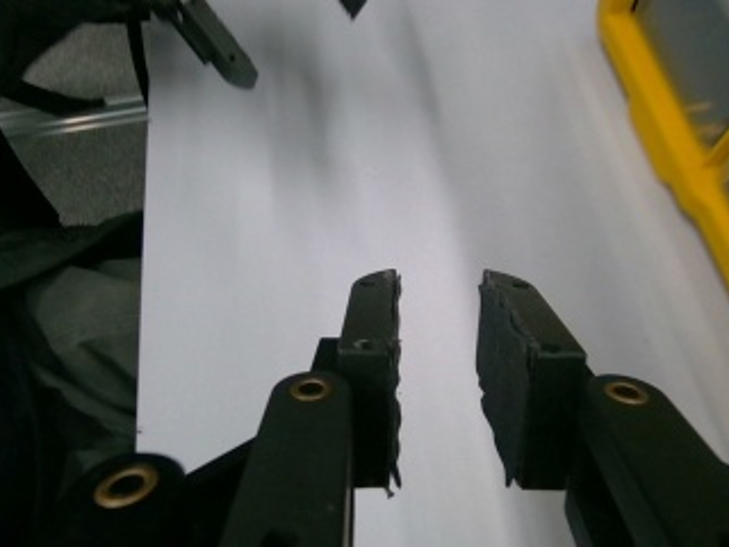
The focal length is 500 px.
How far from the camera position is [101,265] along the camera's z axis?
0.418m

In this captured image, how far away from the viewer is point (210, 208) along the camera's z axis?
303mm

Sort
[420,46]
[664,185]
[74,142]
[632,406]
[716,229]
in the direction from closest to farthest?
[632,406] < [716,229] < [664,185] < [420,46] < [74,142]

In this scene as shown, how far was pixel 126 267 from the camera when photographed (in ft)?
1.351

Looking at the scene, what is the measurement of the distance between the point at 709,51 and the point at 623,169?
0.071 m

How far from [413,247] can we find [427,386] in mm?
78

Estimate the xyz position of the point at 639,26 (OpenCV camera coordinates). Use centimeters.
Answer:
(16.9, -15.2, 29.4)

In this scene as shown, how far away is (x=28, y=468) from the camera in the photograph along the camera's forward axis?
317 millimetres

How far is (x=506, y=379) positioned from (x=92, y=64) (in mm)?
1570

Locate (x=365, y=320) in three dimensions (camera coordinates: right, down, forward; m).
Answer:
(0.000, 0.008, 0.085)

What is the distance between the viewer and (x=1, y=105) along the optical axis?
1314 millimetres

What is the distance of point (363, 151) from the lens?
310 mm

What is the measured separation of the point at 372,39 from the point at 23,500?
1.226 feet

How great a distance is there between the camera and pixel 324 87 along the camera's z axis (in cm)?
33.7

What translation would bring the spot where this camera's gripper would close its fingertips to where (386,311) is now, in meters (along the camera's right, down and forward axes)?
(-0.011, 0.000, -0.024)

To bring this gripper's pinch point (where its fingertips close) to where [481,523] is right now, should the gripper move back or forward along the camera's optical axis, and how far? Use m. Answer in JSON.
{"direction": "forward", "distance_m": 0.102}

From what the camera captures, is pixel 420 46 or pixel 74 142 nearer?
pixel 420 46

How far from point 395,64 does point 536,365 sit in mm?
311

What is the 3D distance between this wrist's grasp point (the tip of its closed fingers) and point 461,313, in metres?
0.150

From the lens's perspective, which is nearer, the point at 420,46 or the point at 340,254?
the point at 340,254

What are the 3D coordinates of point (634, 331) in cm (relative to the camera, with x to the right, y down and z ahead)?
(13.6, 2.9, 24.2)

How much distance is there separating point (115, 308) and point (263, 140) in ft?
0.547

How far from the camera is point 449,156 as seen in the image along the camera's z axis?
0.988 feet

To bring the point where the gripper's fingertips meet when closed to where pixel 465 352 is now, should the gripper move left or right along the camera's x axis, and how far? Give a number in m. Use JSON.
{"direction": "right", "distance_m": 0.037}

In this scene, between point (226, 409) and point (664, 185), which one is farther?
point (664, 185)

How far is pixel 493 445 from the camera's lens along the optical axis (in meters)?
0.227

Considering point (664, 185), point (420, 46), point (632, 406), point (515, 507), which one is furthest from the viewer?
point (420, 46)
